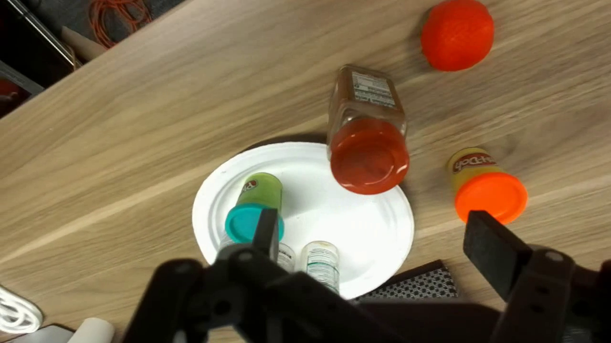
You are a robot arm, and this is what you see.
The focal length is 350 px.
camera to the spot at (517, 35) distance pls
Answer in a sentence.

In camera coordinates, the spot at (517, 35) has a depth of 24.8cm.

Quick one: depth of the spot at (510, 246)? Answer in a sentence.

From where the picture was taken, the spot at (510, 246) is about 12.6cm away.

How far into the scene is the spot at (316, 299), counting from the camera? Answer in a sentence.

The spot at (316, 299) appears at a camera distance of 8.8cm.

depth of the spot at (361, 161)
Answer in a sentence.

The camera is separated from the spot at (361, 161) by 19.2cm.

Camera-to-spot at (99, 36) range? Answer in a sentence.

The spot at (99, 36) sits 134.9cm from the camera.

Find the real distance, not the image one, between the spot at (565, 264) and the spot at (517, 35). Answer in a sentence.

Taking depth into account, the spot at (565, 264) and the spot at (517, 35) are 19.9cm apart.

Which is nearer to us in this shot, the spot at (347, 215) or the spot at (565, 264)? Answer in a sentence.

Of the spot at (347, 215) and the spot at (565, 264), the lower depth value goes to the spot at (565, 264).

